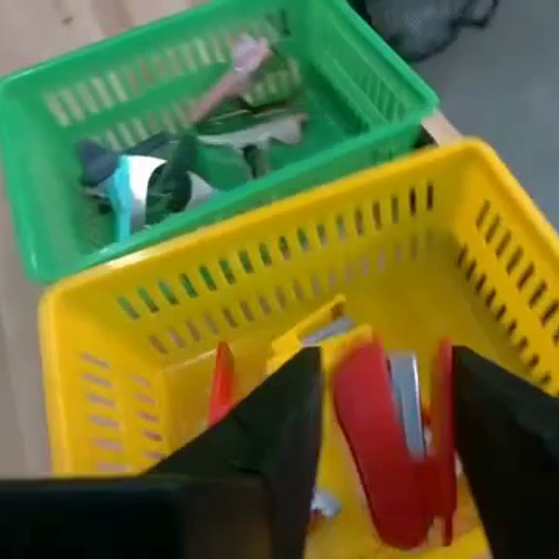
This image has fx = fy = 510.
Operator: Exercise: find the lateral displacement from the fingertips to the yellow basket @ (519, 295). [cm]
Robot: Just about 5.0 cm right.
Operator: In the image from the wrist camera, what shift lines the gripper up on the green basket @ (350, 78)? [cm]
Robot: Roughly 0.8 cm left and 6.1 cm up.
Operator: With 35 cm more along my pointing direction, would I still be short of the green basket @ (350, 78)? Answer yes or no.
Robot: no
